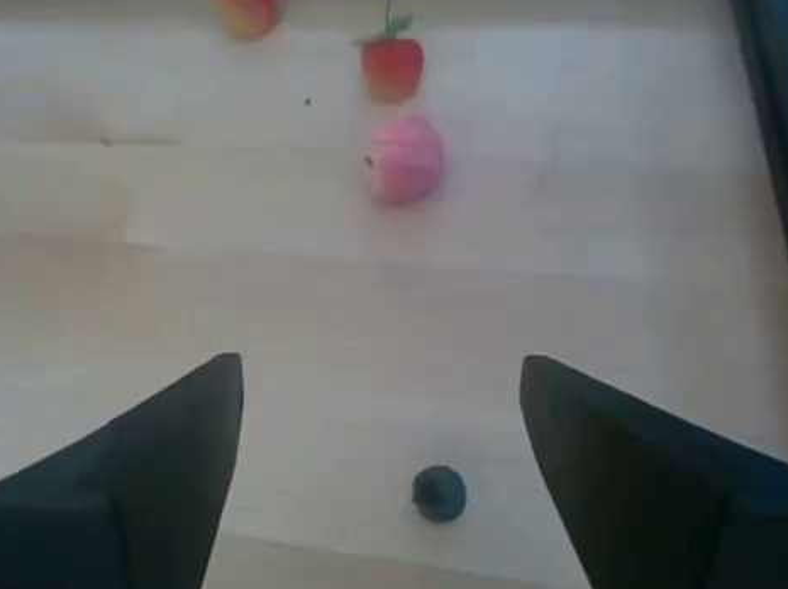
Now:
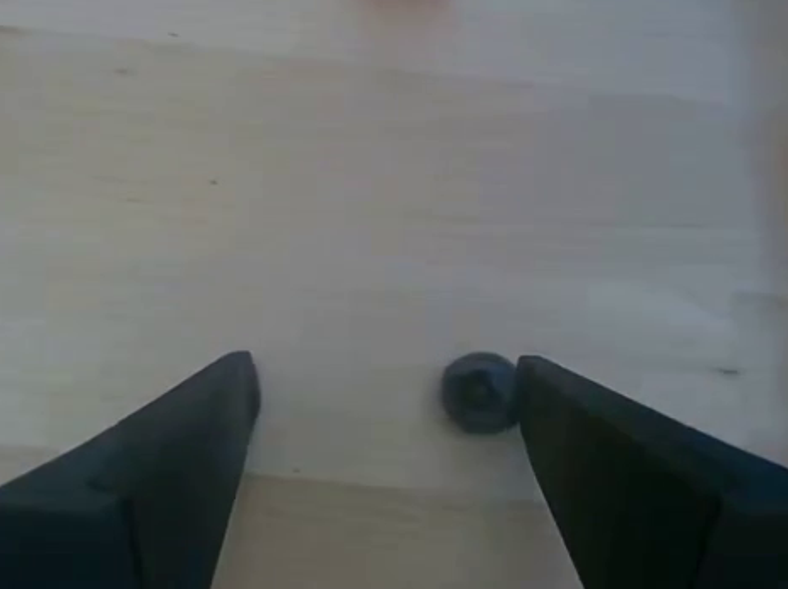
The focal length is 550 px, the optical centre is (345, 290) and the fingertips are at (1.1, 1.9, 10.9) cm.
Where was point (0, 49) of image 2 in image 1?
[149, 261]
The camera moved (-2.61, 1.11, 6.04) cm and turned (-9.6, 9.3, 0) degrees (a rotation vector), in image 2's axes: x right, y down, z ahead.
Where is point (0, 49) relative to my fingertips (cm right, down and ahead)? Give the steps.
In image 1: (149, 261)
Lens distortion: small
Corrected for the turn = (149, 261) rotated by (9.6, -9.3, 0) degrees = (35, 161)
Disparity in y = 161 - 49 = 112 px
Pixels from centre = 161 - 290 = -129 px
Depth = (focal length * move down - pixels from centre * move ahead) / disparity = (550 * 1.11 - (-129) * 6.04) / 112 = (610.5 - (-779.16)) / 112 = 1389.66 / 112 = 12.4 cm
Right of the camera = (x - centre x) * depth / focal length = (0 - 345) * 12.4 / 550 = -7.8 cm
Down from the camera = (y - centre y) * depth / focal length = (49 - 290) * 12.4 / 550 = -5.4 cm
From the fingertips = (right, down, depth) - fingertips = (-7.8, -5.4, 12.4) - (1.1, 1.9, 10.9) = (-8.9, -7.3, 1.5) cm
Is that point where the fingertips would close? no
